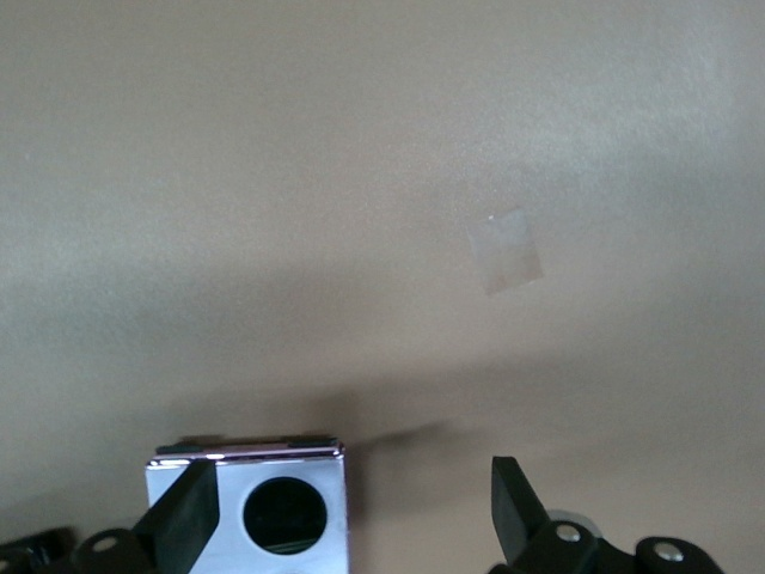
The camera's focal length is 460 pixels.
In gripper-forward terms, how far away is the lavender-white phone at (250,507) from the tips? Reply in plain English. Along the gripper's pointing direction, the lavender-white phone at (250,507) lies ahead of the fingertips by 0.9 centimeters.
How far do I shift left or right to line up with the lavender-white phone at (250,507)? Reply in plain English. The side offset from the fingertips to the lavender-white phone at (250,507) works out to 4.1 centimeters left.
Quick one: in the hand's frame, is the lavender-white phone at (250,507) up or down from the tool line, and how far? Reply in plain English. The gripper's vertical error to the lavender-white phone at (250,507), expressed in its own frame, is 2.0 centimeters down.
